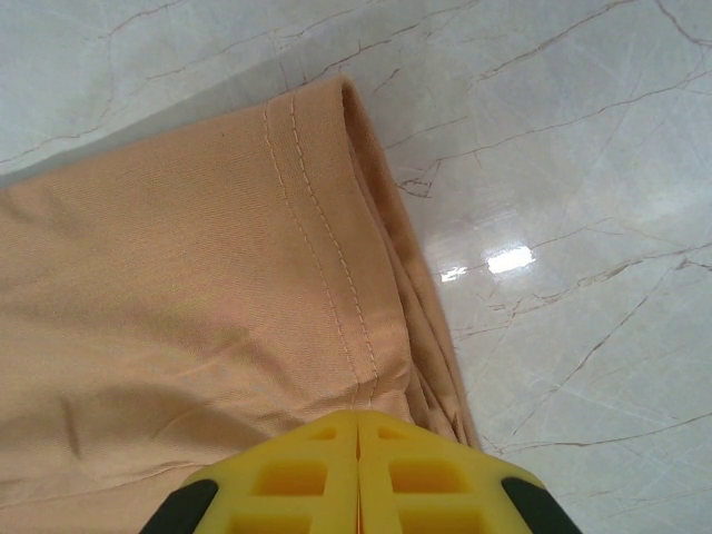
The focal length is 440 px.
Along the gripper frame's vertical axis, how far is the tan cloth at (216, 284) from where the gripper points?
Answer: 1.7 cm up
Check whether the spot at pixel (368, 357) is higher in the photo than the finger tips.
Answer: yes
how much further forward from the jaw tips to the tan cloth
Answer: around 3.6 cm
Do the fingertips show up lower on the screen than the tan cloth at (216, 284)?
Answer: yes
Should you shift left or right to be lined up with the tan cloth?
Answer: left
